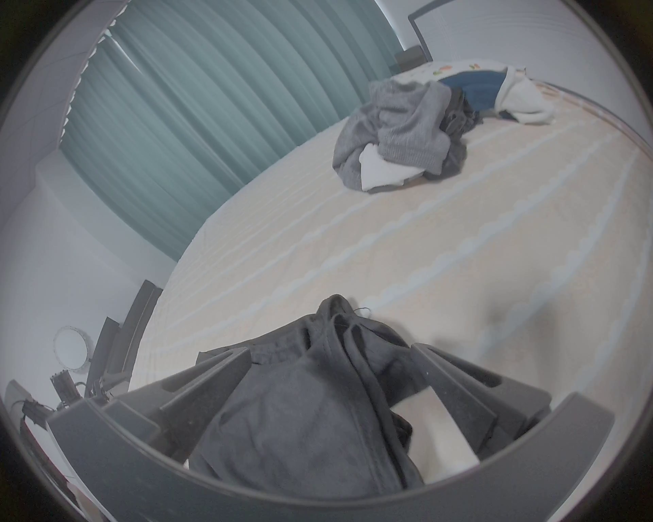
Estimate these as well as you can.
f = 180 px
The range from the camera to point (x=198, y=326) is 31.9cm.
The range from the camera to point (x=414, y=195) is 21.1cm.
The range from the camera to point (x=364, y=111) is 25.7cm.
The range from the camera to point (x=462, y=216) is 15.6cm.
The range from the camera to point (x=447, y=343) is 10.7cm.
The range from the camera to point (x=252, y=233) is 43.3cm.
